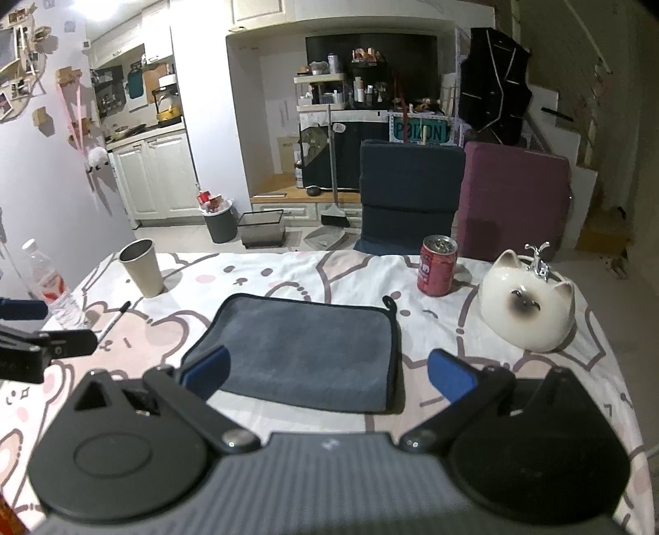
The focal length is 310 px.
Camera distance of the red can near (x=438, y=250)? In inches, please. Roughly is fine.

Estimated at 19 in.

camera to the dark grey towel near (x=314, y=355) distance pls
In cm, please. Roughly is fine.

Estimated at 42 cm.

